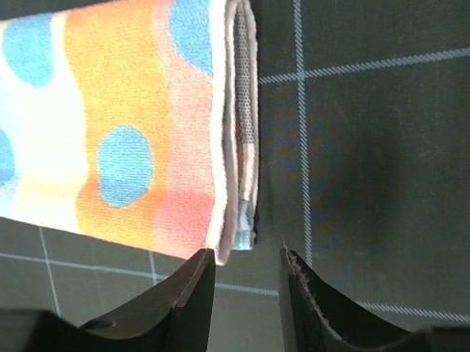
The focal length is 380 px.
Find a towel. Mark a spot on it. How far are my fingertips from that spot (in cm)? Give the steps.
Where the fingertips would meet: pixel (244, 259), depth: about 14.9 cm
Towel: pixel (101, 120), depth: about 20.4 cm
Ahead = object depth - fingertip depth = 20.4 - 14.9 = 5.5 cm
Right of the fingertips: about -7.9 cm
Down from the fingertips: about -6.9 cm
Straight-line distance = sqrt(ahead^2 + right^2 + down^2) = sqrt(5.5^2 + (-7.9)^2 + (-6.9)^2) = 11.8 cm
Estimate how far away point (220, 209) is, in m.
0.17
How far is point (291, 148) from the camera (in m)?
0.18
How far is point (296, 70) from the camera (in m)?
0.17
